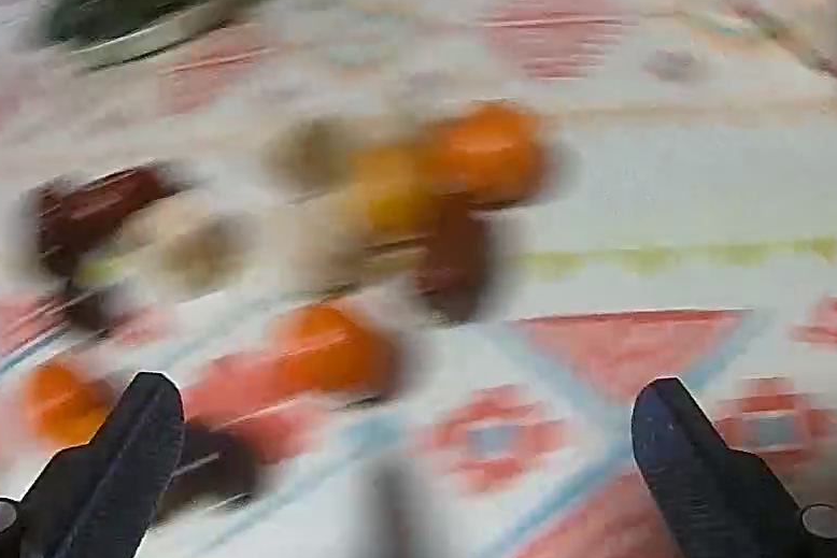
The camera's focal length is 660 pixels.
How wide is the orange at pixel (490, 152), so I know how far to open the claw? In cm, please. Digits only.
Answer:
3.8
